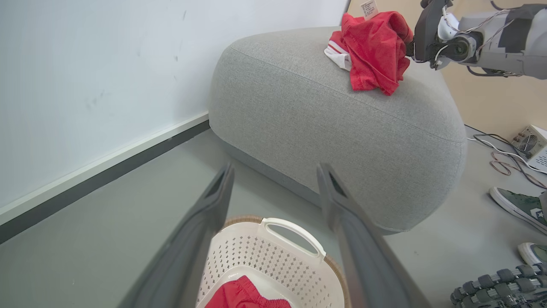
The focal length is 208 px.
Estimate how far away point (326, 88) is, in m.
0.378
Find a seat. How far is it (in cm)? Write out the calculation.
Position in the image: (320, 119)
Endpoints: (216, 66), (461, 174)
Size in pixels = sqrt((461 - 216)^2 + (174 - 66)^2) = 268 px
True size ≈ 51.6 cm
Depth = focal length * true size / size in pixels = 208 * 51.6 / 268 = 40.0 cm
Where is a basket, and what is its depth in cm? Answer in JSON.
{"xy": [273, 256], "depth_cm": 37.1}
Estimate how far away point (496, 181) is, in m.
0.896
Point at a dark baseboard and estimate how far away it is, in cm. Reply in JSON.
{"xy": [107, 171], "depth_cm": 46.4}
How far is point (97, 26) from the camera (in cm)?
32.6
